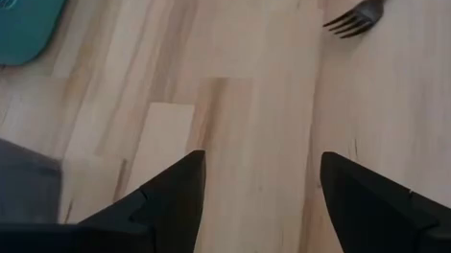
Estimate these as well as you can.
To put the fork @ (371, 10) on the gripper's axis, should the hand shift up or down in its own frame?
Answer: up
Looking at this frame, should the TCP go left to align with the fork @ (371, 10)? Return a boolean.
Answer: False
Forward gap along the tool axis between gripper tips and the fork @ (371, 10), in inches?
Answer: 6.1
